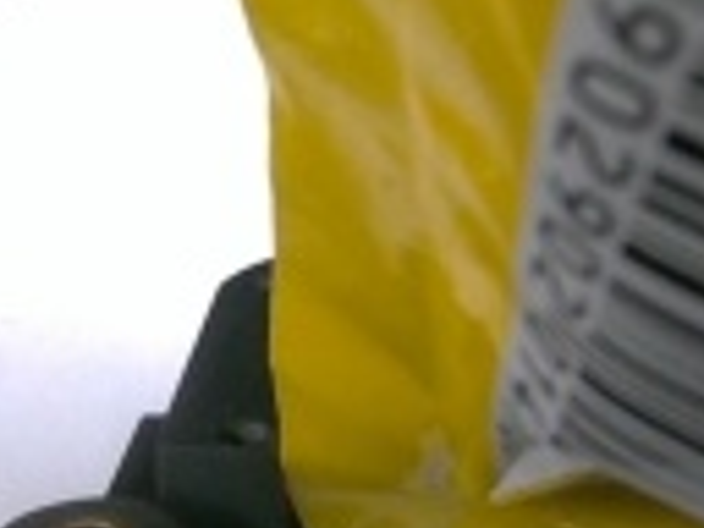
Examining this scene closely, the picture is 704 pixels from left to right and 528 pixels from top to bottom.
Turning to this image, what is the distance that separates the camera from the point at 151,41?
363mm

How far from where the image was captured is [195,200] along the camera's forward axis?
0.31 m

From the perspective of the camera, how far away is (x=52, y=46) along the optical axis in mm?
373

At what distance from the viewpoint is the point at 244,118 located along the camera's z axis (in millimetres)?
330

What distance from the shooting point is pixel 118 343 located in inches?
11.18

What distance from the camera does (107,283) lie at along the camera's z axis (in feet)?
0.98

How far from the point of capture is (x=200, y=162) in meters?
0.32
